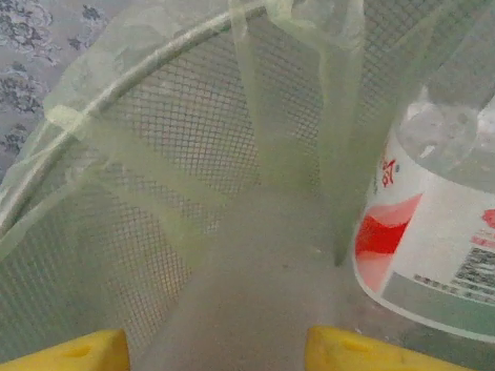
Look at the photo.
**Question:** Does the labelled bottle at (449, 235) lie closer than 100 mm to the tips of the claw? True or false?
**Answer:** True.

